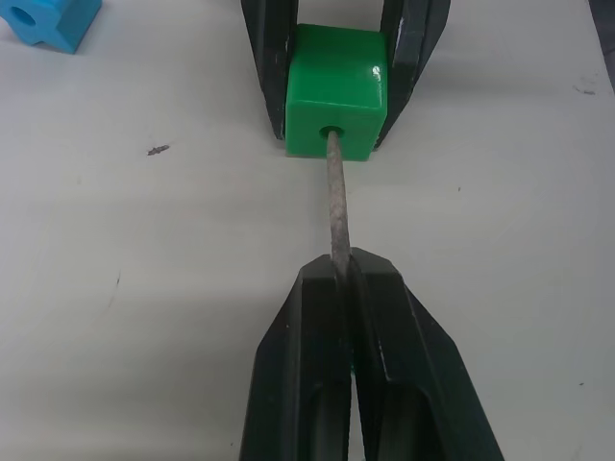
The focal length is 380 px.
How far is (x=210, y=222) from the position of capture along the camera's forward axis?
0.394 ft

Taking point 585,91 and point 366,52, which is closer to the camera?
point 366,52

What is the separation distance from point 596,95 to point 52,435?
0.212 meters

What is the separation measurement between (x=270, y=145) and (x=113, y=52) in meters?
0.077

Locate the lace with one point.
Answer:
(337, 202)

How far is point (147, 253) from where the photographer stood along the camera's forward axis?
0.383ft

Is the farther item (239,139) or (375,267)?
(239,139)

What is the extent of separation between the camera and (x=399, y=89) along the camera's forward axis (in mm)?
111

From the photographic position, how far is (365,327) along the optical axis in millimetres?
67

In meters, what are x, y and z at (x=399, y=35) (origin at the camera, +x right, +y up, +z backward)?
(0.025, 0.053, -0.103)

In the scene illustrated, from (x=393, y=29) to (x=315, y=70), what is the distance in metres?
0.025

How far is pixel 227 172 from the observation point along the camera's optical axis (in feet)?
0.414

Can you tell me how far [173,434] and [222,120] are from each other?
0.325 feet

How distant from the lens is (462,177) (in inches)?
4.99

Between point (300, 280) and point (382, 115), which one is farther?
point (382, 115)

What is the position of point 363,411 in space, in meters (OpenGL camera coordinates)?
(0.010, -0.033, -0.068)

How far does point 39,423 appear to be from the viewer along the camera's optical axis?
0.101 m

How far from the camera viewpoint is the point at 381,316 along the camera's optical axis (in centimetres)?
6.6
